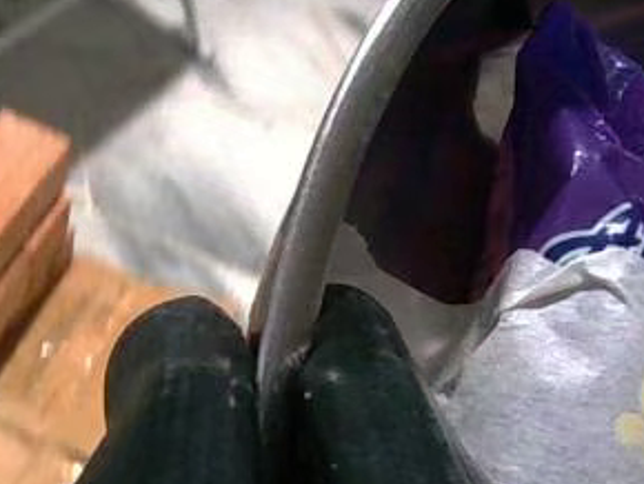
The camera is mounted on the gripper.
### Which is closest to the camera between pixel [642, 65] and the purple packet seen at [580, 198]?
It's the purple packet seen at [580, 198].

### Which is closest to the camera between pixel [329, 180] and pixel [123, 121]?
It's pixel [329, 180].

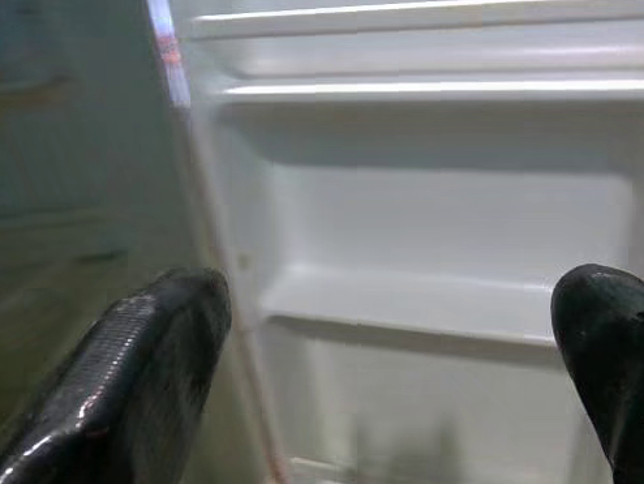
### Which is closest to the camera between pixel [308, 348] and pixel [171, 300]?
It's pixel [171, 300].

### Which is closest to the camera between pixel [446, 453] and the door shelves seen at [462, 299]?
It's the door shelves seen at [462, 299].

